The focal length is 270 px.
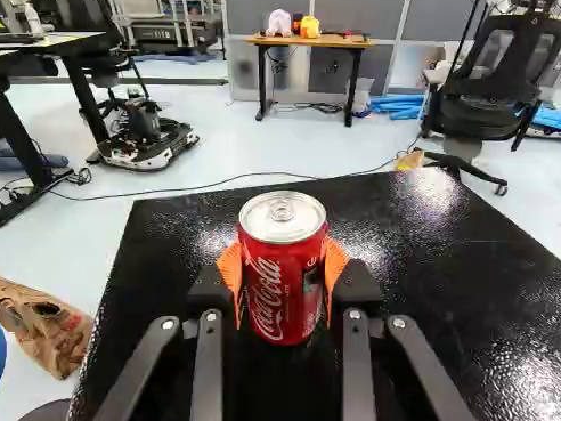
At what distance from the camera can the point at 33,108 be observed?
2.93m

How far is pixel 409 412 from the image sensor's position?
105 millimetres

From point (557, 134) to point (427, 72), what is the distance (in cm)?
172.8

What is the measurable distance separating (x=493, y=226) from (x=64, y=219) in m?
1.88

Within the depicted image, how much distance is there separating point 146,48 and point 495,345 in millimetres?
5851

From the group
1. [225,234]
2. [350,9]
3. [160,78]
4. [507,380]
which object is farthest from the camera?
[160,78]

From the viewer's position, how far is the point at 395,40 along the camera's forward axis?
100.65 inches

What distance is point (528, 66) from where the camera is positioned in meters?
1.29

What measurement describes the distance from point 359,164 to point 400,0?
1.62 meters

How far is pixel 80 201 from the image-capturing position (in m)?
1.64

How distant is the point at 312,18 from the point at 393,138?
1243 millimetres

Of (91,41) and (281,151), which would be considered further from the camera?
(281,151)

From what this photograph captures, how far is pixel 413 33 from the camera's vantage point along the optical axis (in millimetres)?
2518

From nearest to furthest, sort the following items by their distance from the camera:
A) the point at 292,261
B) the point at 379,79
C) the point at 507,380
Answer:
1. the point at 292,261
2. the point at 507,380
3. the point at 379,79

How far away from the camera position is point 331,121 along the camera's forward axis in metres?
2.71

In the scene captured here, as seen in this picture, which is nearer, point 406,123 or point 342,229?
point 342,229

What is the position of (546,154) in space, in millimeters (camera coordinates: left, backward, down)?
(-2233, -2219, -469)

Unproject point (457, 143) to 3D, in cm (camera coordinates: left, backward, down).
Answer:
(-114.3, -173.0, -43.3)

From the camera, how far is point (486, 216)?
34.4 centimetres

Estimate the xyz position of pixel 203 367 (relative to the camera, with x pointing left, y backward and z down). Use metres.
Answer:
(0.029, -0.104, 0.060)

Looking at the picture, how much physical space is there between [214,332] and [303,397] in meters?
0.12

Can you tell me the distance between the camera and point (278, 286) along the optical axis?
169 mm

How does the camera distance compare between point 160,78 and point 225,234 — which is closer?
point 225,234
